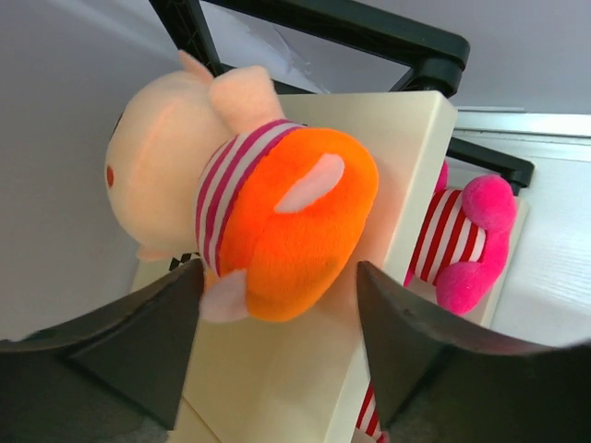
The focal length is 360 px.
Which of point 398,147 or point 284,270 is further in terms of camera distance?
point 398,147

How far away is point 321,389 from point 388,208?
97mm

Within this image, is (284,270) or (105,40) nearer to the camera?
(284,270)

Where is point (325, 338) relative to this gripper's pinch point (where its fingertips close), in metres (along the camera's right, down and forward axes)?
(0.022, 0.041, 0.039)

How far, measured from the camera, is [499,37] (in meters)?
0.273

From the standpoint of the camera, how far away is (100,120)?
0.303 meters

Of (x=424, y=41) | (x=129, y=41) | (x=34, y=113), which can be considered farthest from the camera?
(x=129, y=41)

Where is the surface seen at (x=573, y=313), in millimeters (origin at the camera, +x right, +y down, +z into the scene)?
(238, 74, 304)

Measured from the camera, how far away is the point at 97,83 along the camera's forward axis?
0.297 meters

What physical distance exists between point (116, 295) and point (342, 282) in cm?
24.5

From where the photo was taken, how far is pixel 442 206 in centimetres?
30.5

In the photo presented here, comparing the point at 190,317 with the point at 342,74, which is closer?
the point at 190,317

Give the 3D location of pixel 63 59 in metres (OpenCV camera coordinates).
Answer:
(-0.179, -0.129, 0.279)

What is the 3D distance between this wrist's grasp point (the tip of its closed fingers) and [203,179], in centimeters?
5.2

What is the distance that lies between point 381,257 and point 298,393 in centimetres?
8.6

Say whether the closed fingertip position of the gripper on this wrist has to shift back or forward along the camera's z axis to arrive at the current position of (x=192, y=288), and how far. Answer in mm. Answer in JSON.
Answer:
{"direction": "back", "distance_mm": 19}

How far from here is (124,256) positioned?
33.4 centimetres

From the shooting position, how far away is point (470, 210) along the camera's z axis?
0.284 m

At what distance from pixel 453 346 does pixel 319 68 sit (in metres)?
0.402

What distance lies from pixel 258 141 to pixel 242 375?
0.149 metres

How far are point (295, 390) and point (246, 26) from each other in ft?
1.087

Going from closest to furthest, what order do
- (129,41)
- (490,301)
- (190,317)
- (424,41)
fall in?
(190,317)
(424,41)
(129,41)
(490,301)

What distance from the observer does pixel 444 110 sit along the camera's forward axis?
0.582 feet

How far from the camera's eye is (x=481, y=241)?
28.9cm

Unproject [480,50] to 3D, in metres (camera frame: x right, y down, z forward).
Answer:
(0.155, -0.145, 0.297)

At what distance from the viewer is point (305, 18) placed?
189 millimetres

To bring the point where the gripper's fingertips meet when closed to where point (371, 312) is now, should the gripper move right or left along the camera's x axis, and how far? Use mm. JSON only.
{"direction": "right", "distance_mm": 31}
